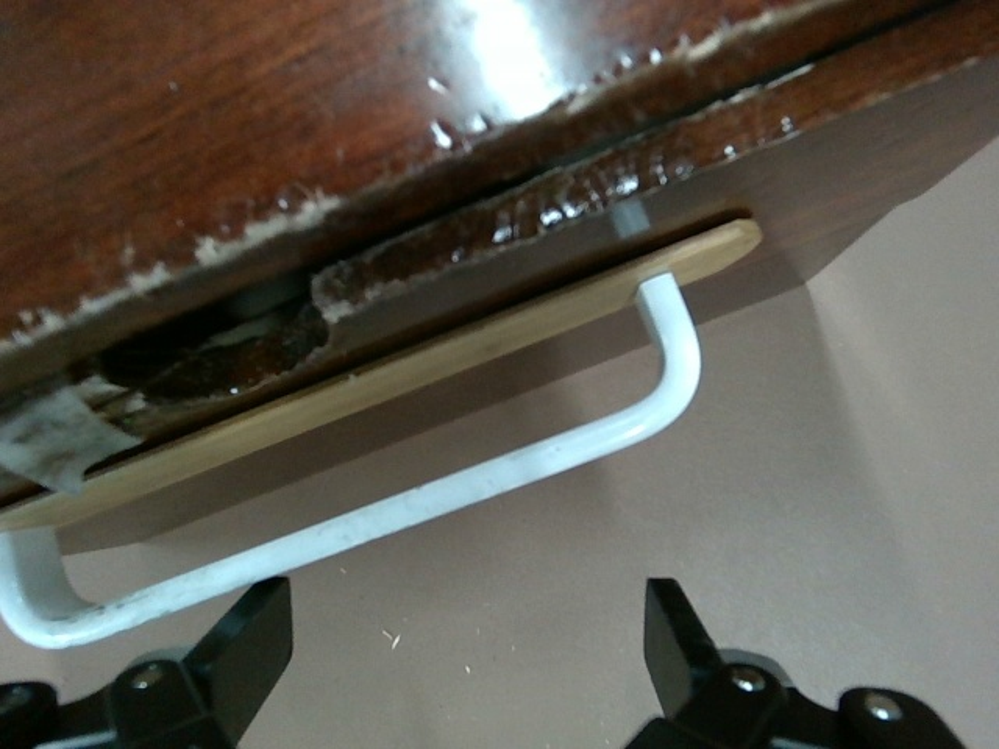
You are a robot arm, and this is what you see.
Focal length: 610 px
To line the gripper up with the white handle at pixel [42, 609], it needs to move 9.2 centimetres to the left.
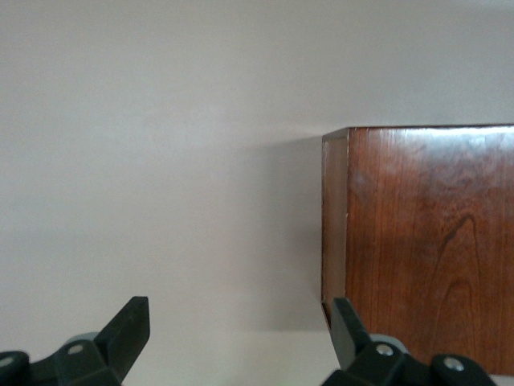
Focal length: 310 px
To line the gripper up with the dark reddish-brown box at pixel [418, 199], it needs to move 21.5 centimetres to the right.
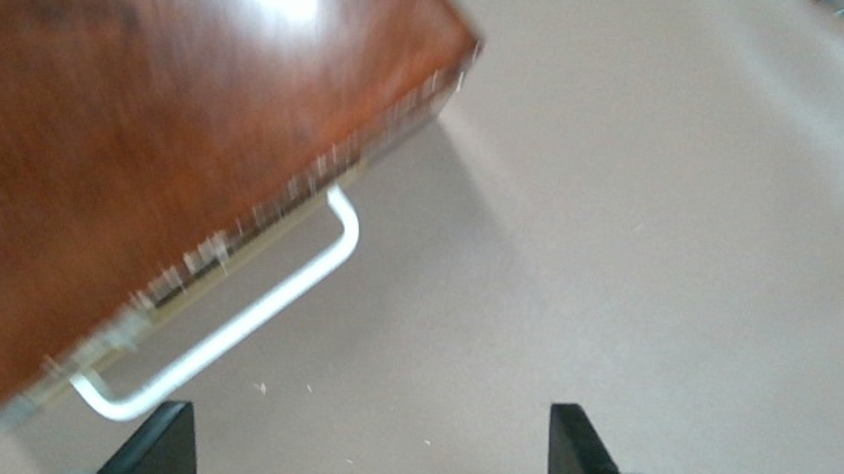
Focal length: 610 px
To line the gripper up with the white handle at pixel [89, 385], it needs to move 15.2 centimetres to the left.
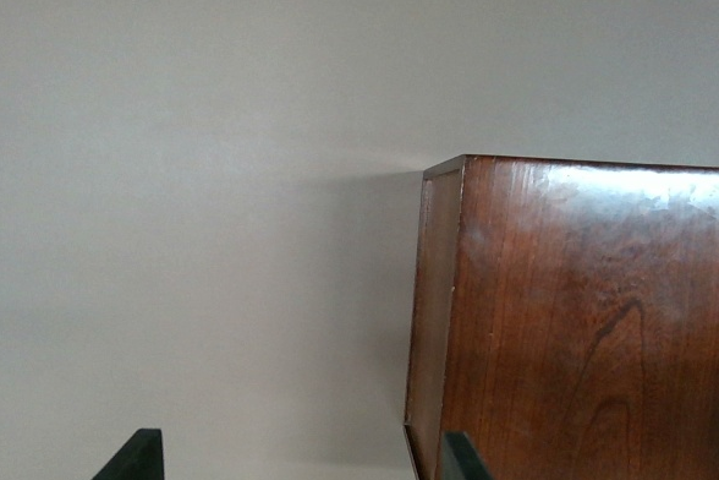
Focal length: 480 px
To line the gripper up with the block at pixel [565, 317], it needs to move 21.2 centimetres to the right.
